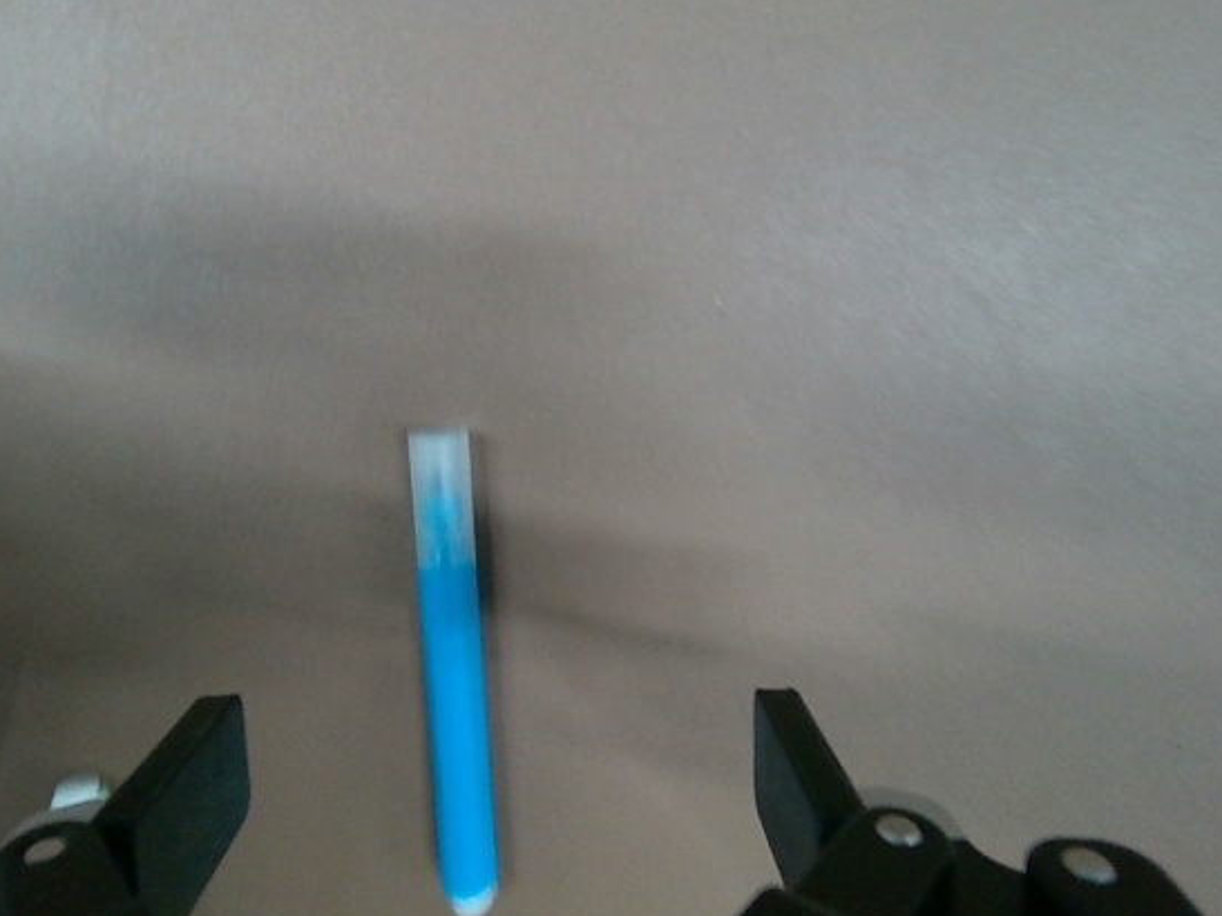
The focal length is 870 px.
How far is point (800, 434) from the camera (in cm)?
21.5
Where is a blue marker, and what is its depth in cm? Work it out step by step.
Position in the image: (459, 727)
Edges: (425, 676), (487, 672)
Apparent span = sqrt((487 - 425)^2 + (676 - 672)^2) = 62 px
Real span ≈ 1.6 cm
Depth = focal length * real span / apparent span = 870 * 1.6 / 62 = 22.5 cm
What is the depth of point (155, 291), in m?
0.22
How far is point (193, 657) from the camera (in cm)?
23.8
